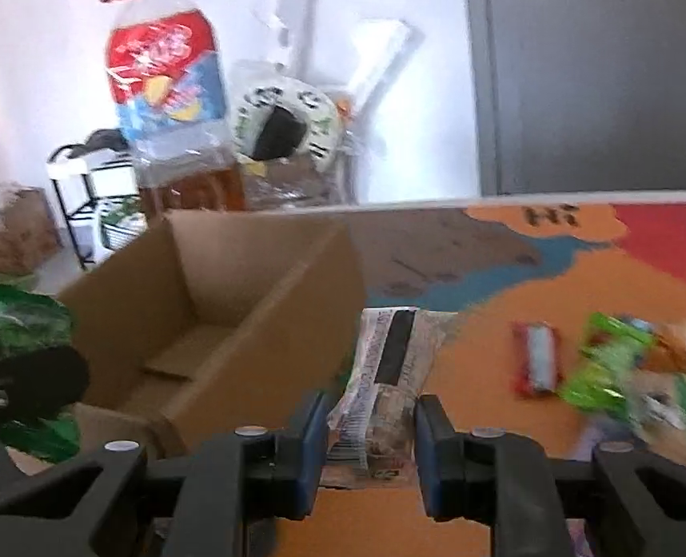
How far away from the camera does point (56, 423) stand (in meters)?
0.164

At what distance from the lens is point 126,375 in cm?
40.0

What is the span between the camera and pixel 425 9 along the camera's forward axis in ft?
5.850

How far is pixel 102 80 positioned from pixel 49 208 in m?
0.696

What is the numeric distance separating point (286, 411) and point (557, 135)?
186.2cm

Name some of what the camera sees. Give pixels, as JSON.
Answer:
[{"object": "long clear-wrapped snack pack", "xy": [384, 375]}, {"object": "box", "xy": [272, 296]}]

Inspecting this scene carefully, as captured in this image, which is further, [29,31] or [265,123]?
[29,31]

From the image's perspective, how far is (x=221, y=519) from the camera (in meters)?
0.069

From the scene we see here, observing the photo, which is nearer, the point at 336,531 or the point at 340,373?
the point at 336,531

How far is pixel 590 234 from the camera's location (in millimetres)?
519

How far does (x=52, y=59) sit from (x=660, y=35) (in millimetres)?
2294

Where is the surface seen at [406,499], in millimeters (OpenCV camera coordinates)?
(33, 117, 299)

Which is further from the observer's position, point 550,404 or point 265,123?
point 265,123

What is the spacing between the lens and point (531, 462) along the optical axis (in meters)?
0.085

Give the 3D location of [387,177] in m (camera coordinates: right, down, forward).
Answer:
(0.158, -0.360, 2.112)

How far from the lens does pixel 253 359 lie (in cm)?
27.5

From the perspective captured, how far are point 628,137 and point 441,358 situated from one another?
1.798m

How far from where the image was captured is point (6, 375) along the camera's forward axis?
0.470 ft
